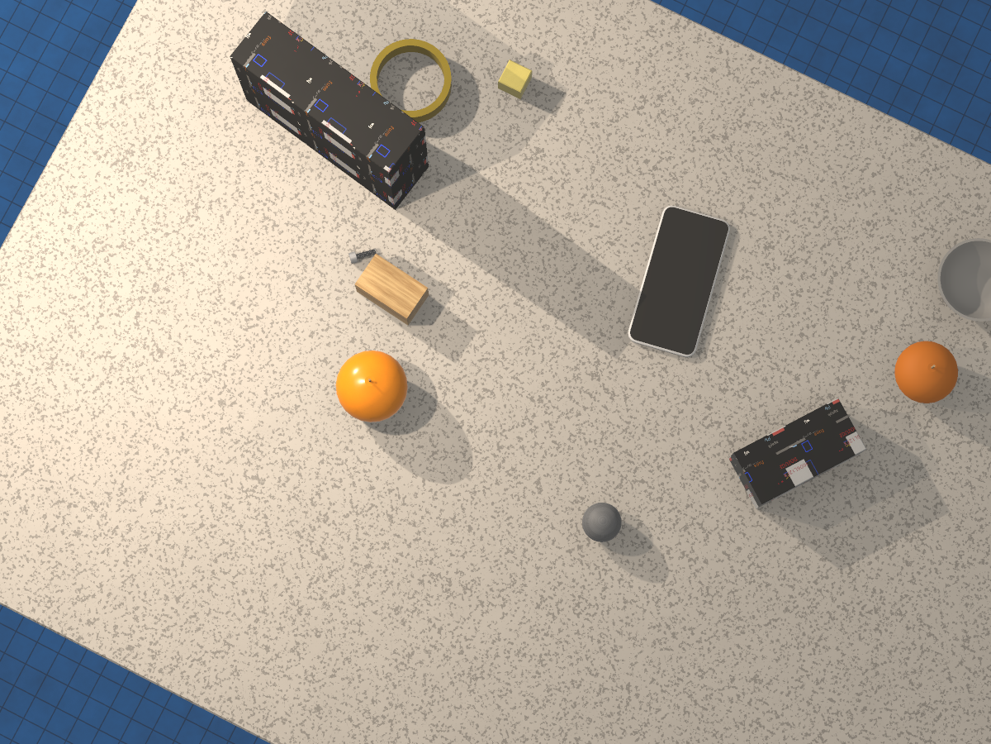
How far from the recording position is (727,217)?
2.409m

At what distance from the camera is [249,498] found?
2.356m

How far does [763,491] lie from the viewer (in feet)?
7.572

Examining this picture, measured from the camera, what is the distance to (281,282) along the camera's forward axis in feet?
7.859

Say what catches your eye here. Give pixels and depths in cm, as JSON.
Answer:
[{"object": "cube", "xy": [514, 79], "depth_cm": 240.5}, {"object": "box", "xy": [331, 110], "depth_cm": 225.7}]

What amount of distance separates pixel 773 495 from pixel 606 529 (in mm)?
183

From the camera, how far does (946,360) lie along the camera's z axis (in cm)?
232.5

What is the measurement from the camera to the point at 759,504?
7.617ft

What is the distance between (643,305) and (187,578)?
1.916 ft

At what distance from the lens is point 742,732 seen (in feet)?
7.602

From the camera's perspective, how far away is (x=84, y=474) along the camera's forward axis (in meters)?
2.360

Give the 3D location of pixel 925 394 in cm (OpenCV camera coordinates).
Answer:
(46.5, 2.5, 232.7)

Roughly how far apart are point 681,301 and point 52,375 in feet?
2.301

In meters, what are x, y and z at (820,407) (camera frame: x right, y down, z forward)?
(0.351, 0.039, 2.323)

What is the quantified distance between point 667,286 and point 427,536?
1.258 ft
